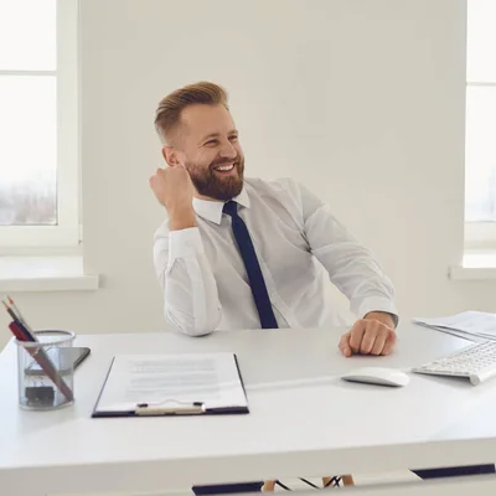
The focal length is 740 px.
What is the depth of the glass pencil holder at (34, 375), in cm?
104.3
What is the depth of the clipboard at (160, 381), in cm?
114.0
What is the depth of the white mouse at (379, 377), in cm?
118.2
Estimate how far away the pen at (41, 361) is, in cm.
104.1
